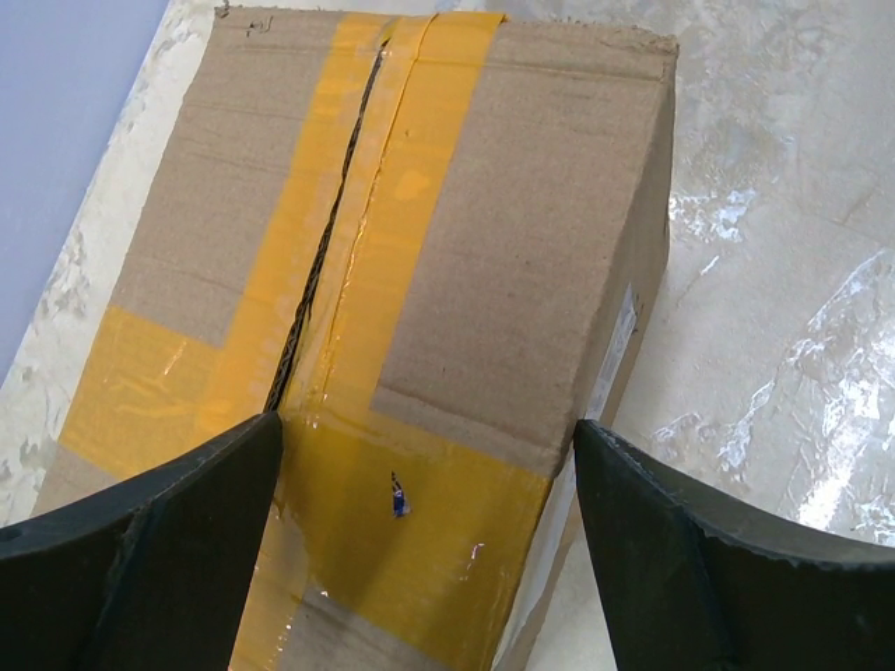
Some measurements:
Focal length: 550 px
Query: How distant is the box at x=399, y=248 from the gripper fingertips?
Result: 5cm.
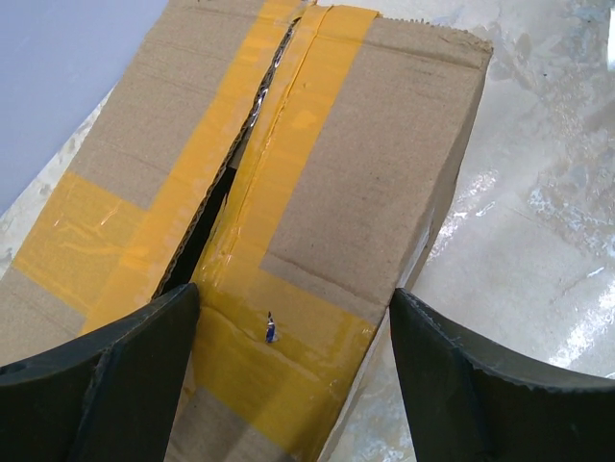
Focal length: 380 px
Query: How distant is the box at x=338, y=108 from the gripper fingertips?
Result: 7cm.
